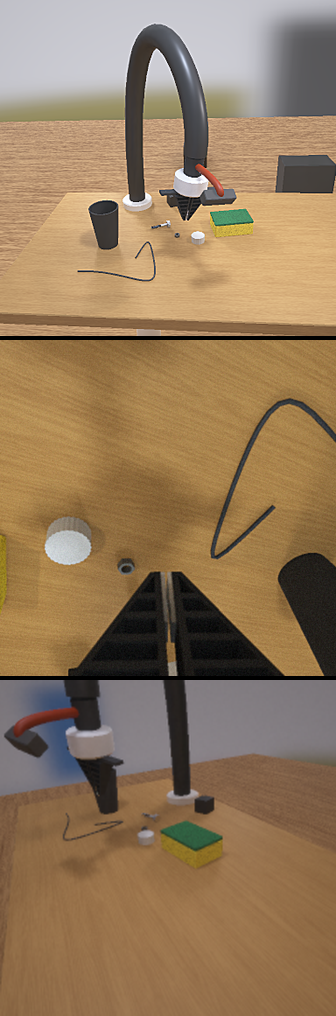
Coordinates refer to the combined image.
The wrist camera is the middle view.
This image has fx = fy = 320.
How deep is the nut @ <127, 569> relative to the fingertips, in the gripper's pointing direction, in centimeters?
About 10.9 cm
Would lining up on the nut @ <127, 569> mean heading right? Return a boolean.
False
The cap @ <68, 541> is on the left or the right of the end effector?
Left
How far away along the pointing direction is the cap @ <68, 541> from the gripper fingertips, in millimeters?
About 85 mm
